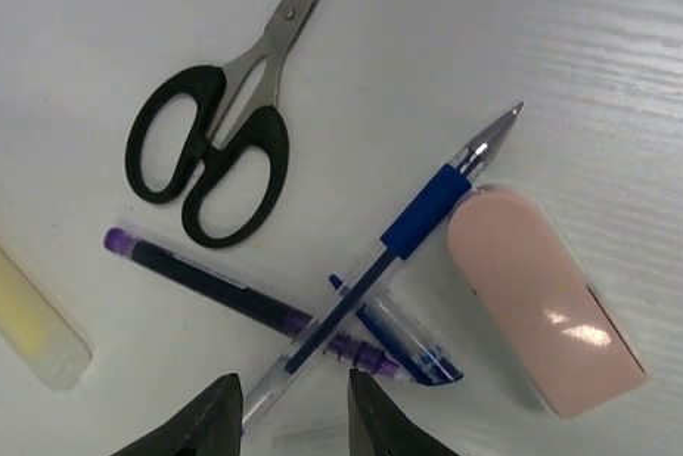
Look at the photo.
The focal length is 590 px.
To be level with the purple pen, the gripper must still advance 6.1 cm.
